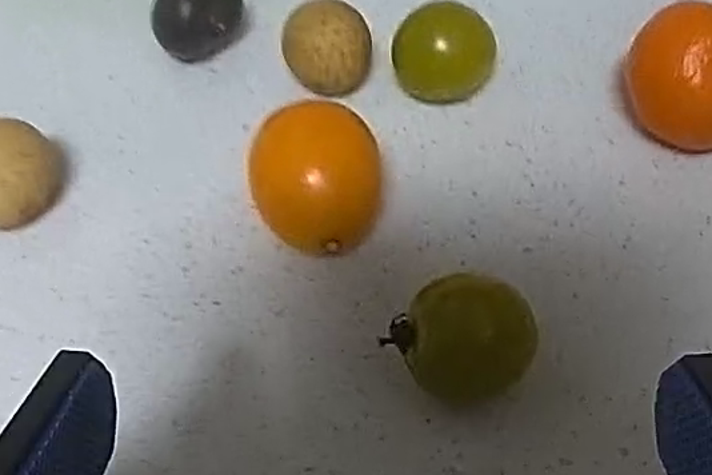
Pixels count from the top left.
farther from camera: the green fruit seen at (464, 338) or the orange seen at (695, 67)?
the orange
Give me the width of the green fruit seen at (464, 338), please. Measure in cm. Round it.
3cm
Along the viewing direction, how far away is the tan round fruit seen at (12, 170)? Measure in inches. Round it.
7in
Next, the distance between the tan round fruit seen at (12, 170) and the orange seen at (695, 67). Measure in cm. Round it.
17cm
